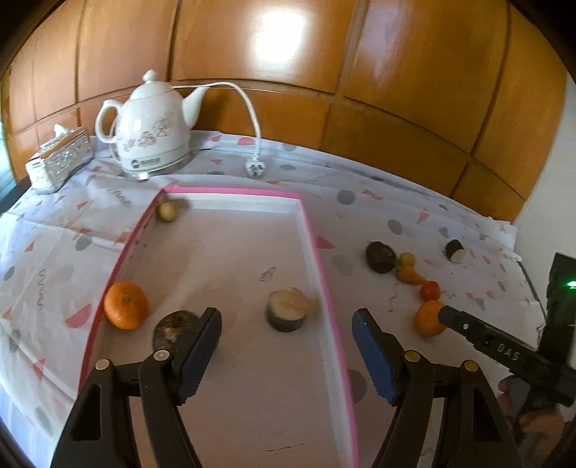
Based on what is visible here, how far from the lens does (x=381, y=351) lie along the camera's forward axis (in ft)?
0.246

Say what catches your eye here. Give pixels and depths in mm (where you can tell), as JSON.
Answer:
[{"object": "pink-rimmed tray", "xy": [313, 253], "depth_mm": 211}, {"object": "dark brown fruit", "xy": [173, 329], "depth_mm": 131}, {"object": "silver tissue box", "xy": [59, 161]}, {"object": "white electric kettle", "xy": [151, 138], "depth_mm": 274}, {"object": "small yellow fruit", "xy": [166, 211], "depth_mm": 232}]

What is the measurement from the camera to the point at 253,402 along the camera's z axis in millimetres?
129

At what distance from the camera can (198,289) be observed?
188 mm

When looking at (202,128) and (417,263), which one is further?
(202,128)

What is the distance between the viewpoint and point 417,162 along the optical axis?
1.417 feet

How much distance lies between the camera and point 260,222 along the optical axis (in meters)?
0.268

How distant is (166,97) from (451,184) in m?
0.675

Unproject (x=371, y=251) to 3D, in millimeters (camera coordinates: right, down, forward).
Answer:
(103, 1, 252)

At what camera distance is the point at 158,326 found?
134mm

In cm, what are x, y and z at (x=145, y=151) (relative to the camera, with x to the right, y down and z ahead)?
(-23.0, -16.4, 28.4)

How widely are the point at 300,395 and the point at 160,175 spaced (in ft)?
1.193

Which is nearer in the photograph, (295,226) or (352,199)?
(295,226)

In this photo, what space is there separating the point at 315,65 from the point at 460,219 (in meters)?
0.491

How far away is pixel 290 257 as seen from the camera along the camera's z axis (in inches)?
9.30

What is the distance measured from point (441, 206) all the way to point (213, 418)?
0.590 meters

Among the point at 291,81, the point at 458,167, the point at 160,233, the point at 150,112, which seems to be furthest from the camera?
the point at 458,167

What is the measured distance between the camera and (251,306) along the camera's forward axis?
18.6 cm
